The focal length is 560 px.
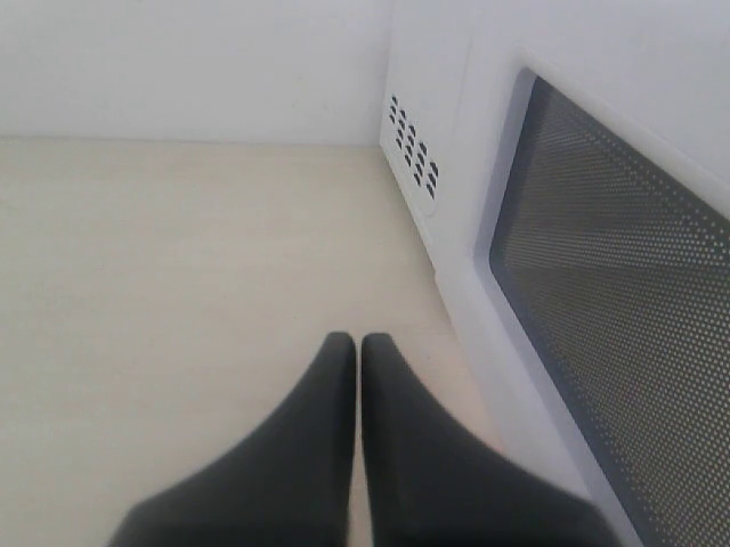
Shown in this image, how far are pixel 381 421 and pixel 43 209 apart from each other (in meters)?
0.524

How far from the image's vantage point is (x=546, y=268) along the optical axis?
282 mm

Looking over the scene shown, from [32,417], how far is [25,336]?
0.074 metres

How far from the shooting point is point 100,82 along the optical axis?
23.46 inches

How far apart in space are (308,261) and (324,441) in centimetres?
40.4

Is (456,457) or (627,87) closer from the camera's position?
(456,457)

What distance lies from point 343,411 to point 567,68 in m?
0.220

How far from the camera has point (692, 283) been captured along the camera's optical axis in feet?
0.620

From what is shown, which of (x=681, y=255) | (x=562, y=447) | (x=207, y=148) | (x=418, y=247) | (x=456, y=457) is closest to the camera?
(x=456, y=457)

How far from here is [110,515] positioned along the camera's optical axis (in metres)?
0.279

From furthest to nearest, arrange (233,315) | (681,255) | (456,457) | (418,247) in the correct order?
(418,247)
(233,315)
(681,255)
(456,457)

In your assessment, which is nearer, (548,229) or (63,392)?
(548,229)

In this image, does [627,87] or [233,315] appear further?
[233,315]

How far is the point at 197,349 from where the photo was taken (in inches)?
14.91

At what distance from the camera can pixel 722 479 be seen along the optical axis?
6.94 inches

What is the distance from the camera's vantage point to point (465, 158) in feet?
1.240

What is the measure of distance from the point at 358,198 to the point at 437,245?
6.27 inches

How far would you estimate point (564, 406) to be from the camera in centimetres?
26.1

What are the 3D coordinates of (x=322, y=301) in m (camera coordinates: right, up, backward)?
(-0.031, -0.041, -0.431)

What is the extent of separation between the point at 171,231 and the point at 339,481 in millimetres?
465

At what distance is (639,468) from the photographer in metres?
0.212

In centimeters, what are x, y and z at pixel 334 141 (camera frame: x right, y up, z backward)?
(-3.3, 12.7, -66.7)

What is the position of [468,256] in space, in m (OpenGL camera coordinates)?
(0.069, -0.006, -0.369)
